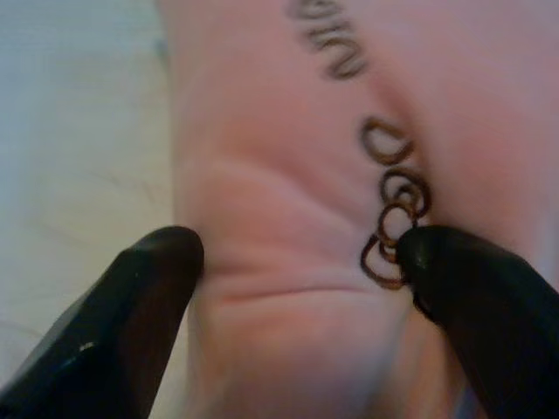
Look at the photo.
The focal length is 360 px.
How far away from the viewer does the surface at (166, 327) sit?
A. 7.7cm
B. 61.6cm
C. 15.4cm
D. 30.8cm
A.
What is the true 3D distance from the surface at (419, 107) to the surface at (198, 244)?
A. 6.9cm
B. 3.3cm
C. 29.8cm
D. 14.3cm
A.
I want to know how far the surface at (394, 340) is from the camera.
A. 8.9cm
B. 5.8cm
A.
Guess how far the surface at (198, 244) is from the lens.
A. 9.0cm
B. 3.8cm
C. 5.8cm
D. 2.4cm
A.
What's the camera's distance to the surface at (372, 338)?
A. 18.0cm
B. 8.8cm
B.
